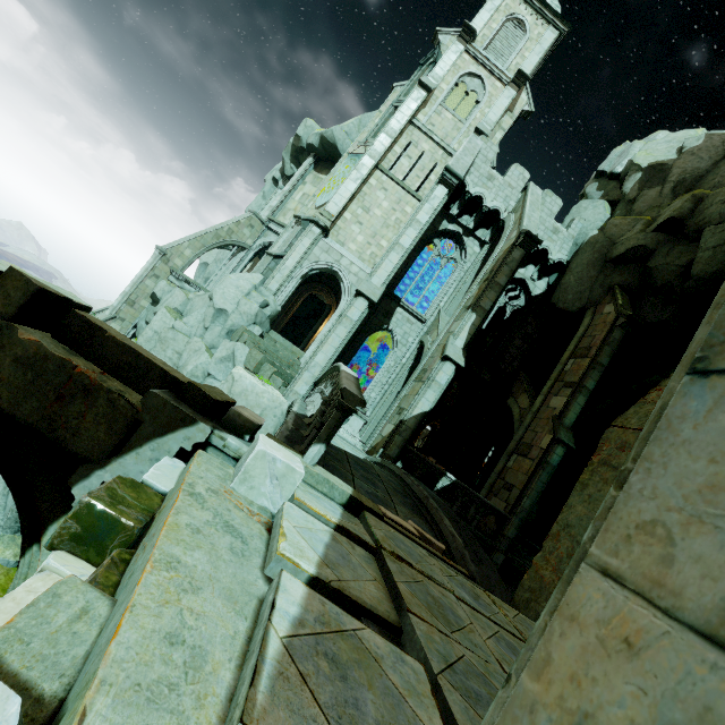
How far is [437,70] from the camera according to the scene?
21391mm

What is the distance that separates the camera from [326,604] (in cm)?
185

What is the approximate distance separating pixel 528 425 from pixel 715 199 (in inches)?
489

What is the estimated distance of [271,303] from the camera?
1853cm

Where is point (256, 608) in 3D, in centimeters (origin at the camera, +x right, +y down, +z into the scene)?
(-57, 133, 196)

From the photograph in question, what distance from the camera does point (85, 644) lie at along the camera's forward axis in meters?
1.55

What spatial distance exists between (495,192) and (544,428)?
1316 centimetres

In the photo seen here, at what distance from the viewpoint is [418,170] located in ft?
68.7

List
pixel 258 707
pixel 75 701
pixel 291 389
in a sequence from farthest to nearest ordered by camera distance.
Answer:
1. pixel 291 389
2. pixel 75 701
3. pixel 258 707

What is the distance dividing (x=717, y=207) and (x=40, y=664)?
880 inches

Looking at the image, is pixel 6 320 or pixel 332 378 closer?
pixel 6 320

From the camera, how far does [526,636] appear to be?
3559 millimetres

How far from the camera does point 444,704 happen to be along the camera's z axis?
67.6 inches

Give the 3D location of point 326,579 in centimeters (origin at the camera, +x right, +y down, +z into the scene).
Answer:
(-22, 133, 221)

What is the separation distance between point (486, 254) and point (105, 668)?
22318 mm

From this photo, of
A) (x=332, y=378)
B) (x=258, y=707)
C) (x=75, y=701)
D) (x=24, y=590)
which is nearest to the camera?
(x=258, y=707)

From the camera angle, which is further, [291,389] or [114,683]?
[291,389]

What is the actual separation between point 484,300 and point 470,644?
1395cm

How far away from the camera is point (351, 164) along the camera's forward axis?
67.0ft

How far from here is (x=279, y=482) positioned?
3348 millimetres

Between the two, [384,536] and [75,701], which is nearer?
[75,701]

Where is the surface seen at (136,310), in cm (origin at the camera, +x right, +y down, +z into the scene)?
(-1387, -316, 2225)

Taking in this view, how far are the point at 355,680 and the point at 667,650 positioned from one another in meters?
1.37
